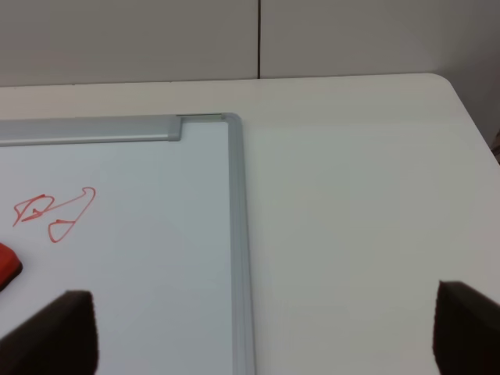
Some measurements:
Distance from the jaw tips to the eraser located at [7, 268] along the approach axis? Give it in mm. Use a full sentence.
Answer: Projected onto the approach axis, the distance from the fingertips to the eraser located at [7, 268] comes to 278 millimeters.
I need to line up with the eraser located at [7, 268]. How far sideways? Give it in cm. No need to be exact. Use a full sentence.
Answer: The horizontal offset in the image from the tool tip to the eraser located at [7, 268] is 21 centimeters to the left.
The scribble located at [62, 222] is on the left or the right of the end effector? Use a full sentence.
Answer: Relative to the gripper, the scribble located at [62, 222] is on the left.
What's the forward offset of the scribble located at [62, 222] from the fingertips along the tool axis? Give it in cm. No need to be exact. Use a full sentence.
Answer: The axial distance from the jaws to the scribble located at [62, 222] is 34 centimeters.
